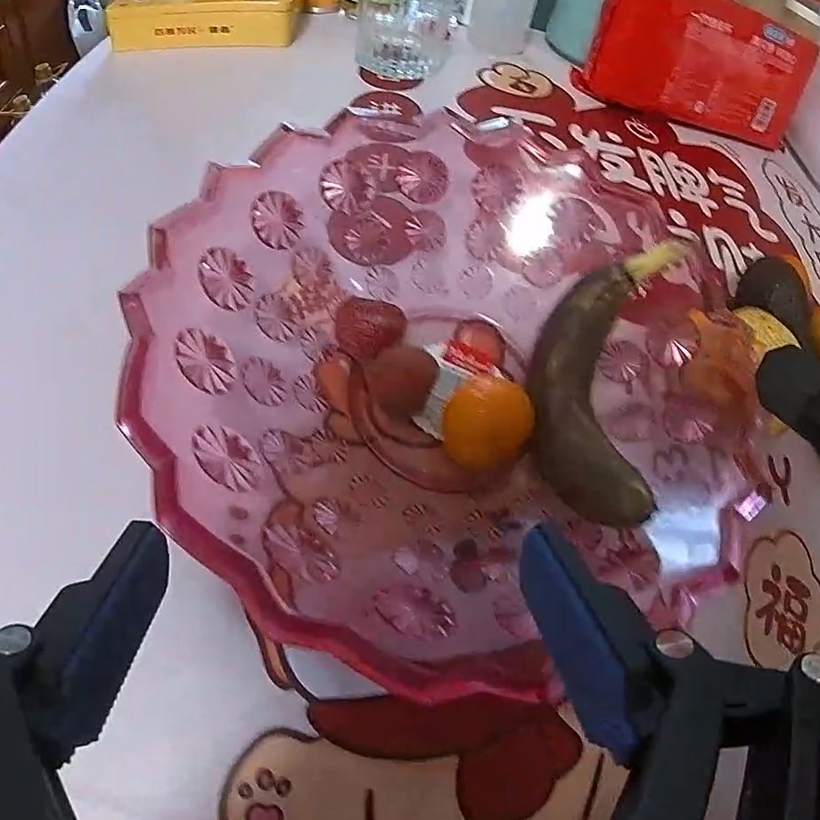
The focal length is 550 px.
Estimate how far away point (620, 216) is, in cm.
25.4
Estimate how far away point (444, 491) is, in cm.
23.7
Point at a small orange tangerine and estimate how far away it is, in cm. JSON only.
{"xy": [486, 424], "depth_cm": 21.6}
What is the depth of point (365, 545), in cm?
20.1
